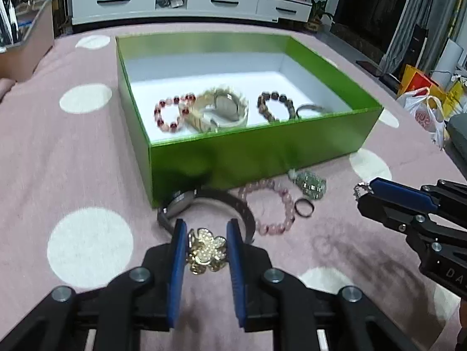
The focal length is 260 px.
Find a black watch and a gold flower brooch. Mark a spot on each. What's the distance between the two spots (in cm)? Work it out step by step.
Black watch: at (205, 207), depth ≈ 21.8 cm
Gold flower brooch: at (206, 250), depth ≈ 11.4 cm
Difference across the image ≈ 0.1 cm
Depth difference = 21.8 - 11.4 = 10.4 cm
Total distance = √(difference across the image² + depth difference²) = √(0.1² + 10.4²) = 10.4 cm
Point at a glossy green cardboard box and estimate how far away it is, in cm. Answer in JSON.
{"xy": [264, 150], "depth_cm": 20.7}
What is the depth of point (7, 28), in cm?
28.3
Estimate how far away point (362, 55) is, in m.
2.204
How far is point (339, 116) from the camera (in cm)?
21.7
